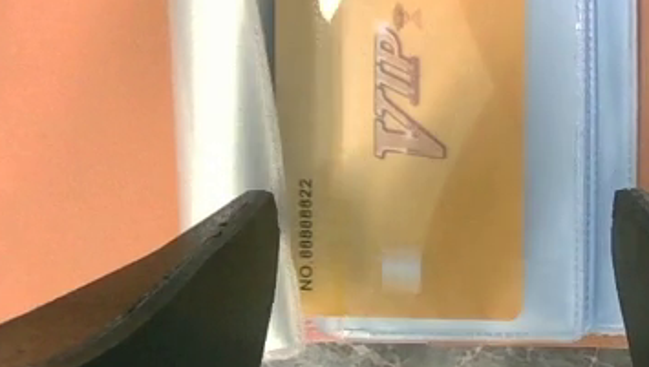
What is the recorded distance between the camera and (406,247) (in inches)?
6.54

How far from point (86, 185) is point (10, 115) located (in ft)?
0.066

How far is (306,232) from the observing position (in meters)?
0.167

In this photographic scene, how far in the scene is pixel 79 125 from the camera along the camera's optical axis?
0.564 ft

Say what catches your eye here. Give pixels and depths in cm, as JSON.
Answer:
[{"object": "wallet", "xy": [55, 132], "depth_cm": 17.2}, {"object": "card", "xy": [412, 123], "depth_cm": 16.2}]

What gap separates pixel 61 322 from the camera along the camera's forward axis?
0.091 meters

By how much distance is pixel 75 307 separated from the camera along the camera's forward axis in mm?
97

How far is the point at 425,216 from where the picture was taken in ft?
0.540

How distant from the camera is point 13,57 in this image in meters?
0.168

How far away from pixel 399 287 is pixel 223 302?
0.058 m

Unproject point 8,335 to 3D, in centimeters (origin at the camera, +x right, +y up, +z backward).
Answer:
(-3.2, -1.5, -8.9)

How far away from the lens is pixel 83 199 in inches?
6.87

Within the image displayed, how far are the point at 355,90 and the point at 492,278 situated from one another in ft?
0.160

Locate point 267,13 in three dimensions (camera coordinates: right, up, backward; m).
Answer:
(-0.011, 0.034, -0.158)

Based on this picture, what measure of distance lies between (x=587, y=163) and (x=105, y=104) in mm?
102
